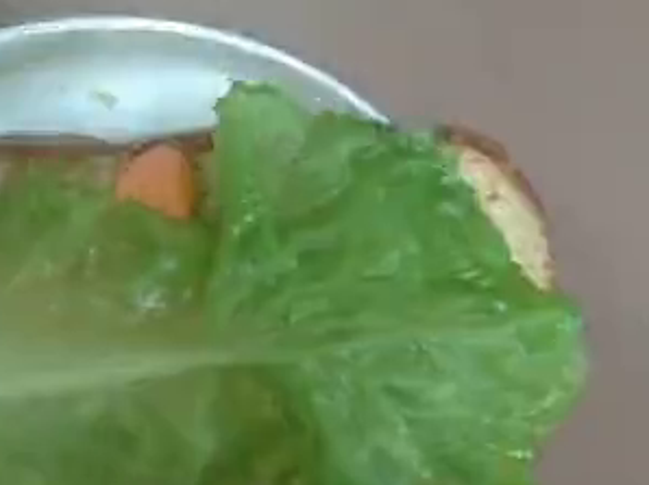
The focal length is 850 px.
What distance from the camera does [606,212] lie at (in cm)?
25.4

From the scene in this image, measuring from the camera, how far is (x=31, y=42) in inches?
7.48

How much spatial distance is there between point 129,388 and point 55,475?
0.023m

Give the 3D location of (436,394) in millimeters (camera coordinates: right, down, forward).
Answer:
(19, 26, 141)

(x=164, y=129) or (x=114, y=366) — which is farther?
(x=164, y=129)

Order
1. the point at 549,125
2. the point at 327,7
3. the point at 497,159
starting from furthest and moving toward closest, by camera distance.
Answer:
the point at 549,125
the point at 327,7
the point at 497,159

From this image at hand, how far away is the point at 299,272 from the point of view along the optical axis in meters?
0.142

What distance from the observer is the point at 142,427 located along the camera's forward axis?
5.75 inches

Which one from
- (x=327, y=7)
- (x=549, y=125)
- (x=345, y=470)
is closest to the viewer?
(x=345, y=470)

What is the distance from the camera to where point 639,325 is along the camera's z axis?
0.265m

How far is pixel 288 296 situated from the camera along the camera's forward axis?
0.141 m

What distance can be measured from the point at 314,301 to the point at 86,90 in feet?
0.308

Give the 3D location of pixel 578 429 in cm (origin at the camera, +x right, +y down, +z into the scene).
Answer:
(8.3, 6.2, 26.8)

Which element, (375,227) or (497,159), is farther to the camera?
(497,159)

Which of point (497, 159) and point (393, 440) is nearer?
point (393, 440)

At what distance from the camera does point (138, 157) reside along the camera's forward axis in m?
0.188

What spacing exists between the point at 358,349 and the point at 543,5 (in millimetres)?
141

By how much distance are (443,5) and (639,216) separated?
91mm

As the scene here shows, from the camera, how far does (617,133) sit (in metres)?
0.249

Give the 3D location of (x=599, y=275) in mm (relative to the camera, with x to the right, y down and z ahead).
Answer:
(87, 10, 258)

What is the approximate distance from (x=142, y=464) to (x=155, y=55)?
9.8 cm

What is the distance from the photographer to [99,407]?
0.146 m

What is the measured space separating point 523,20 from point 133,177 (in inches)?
4.66
